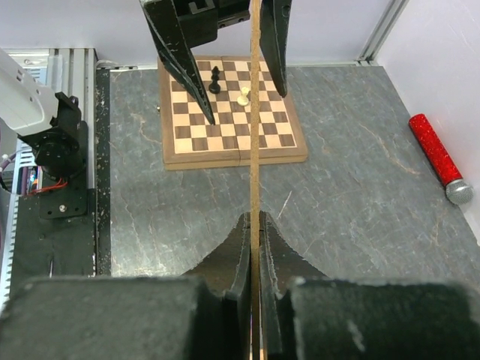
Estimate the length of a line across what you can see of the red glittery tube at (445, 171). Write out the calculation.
Real span ≈ 22.8 cm
Endpoints: (411, 117), (465, 202)
Span in pixels = √((465 − 411)² + (202 − 117)²) = 101 px
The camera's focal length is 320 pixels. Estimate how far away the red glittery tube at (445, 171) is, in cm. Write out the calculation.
Distance from the camera = focal length × real span / span in pixels = 320 × 22.8 / 101 = 72.2 cm
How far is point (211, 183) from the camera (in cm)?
61.8
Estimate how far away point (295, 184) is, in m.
0.651
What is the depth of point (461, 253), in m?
0.642
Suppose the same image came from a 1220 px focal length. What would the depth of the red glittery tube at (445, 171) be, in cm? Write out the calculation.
Distance from the camera = focal length × real span / span in pixels = 1220 × 22.8 / 101 = 275.4 cm
